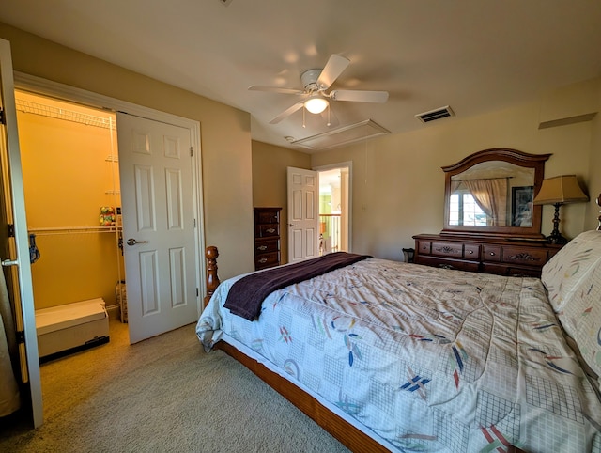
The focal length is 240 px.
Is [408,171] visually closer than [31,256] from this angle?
No

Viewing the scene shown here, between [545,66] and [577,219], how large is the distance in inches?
63.4

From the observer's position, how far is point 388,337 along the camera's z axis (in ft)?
3.44

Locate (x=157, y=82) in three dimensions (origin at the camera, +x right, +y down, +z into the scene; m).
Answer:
(-1.46, -1.47, 2.41)

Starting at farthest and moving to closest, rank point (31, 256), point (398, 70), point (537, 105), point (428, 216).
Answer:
point (428, 216)
point (537, 105)
point (398, 70)
point (31, 256)

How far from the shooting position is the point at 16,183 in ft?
4.20

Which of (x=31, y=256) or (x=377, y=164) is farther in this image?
(x=377, y=164)

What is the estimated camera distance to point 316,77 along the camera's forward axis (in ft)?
7.13

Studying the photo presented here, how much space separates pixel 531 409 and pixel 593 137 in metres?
3.12

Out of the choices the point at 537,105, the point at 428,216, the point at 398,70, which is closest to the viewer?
the point at 398,70

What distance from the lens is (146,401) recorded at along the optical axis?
1.58 m

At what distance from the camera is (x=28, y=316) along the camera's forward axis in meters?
1.34

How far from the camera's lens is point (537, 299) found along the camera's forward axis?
51.8 inches

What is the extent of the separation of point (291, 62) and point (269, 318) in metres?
2.11

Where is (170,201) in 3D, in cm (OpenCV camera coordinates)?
(-138, -26, 252)

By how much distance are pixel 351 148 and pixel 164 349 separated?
3.98 meters

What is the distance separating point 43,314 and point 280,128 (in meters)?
3.44

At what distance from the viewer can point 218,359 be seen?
79.4 inches

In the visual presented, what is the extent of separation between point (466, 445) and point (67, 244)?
12.0 feet

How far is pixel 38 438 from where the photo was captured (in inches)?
51.9

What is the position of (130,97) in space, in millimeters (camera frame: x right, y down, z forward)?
(-1616, -1224, 2246)

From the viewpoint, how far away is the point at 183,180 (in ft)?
8.50

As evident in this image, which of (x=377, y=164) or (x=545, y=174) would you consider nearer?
(x=545, y=174)
